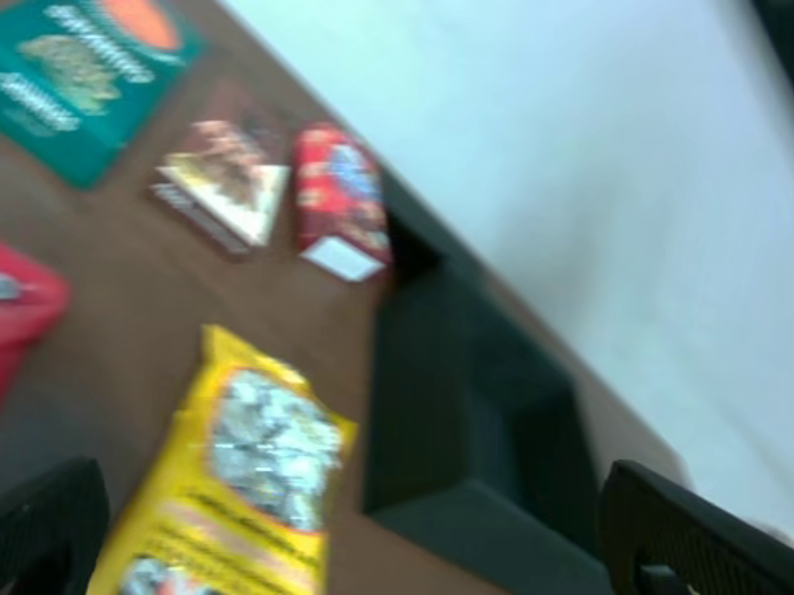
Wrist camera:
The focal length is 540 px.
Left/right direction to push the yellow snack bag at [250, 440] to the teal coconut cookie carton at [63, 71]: left.
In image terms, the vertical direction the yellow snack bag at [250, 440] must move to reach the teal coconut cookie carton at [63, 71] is up.
